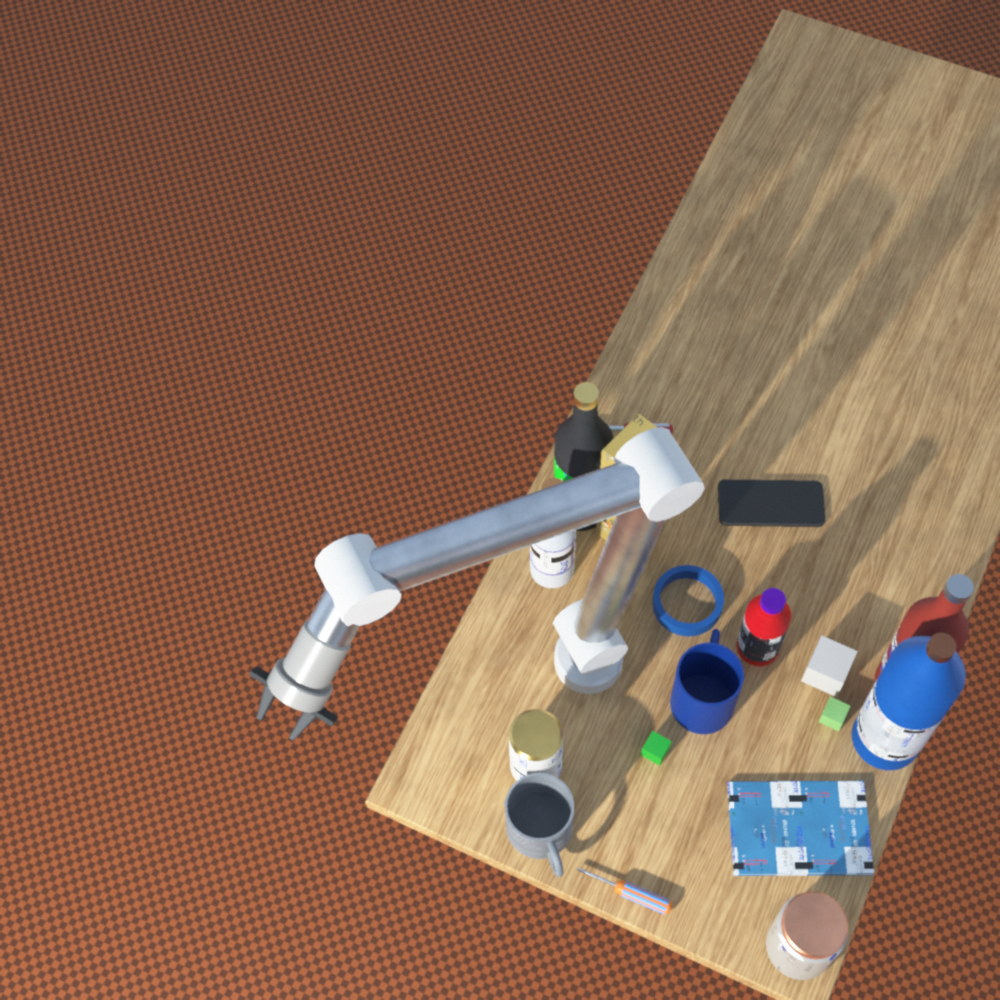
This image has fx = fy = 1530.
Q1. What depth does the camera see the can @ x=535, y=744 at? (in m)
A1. 1.84 metres

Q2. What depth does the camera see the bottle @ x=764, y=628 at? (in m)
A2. 1.91 metres

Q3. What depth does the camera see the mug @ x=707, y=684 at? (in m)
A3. 2.00 metres

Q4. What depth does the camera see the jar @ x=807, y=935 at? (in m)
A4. 1.73 metres

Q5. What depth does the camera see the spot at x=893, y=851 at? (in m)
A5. 2.81 metres

